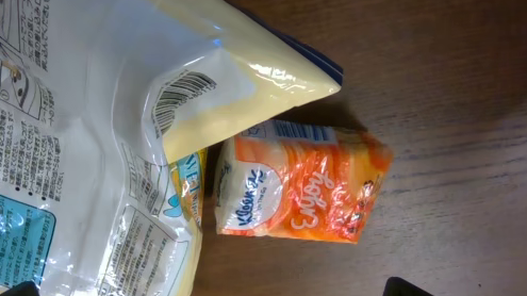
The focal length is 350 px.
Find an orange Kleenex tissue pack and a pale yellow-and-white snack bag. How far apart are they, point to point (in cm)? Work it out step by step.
Orange Kleenex tissue pack: at (298, 186), depth ~ 15.7 cm
Pale yellow-and-white snack bag: at (76, 186), depth ~ 15.4 cm
Difference in the image plane ~ 10.0 cm
Depth difference = 15.7 - 15.4 = 0.3 cm
Total distance = sqrt(difference in the image plane**2 + depth difference**2) = sqrt(10.0**2 + 0.3**2) = 10.0 cm
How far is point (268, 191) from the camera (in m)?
0.155
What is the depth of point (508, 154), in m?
0.184
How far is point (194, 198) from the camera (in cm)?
17.5
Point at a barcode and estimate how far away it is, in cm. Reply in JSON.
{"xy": [186, 95], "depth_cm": 11.0}
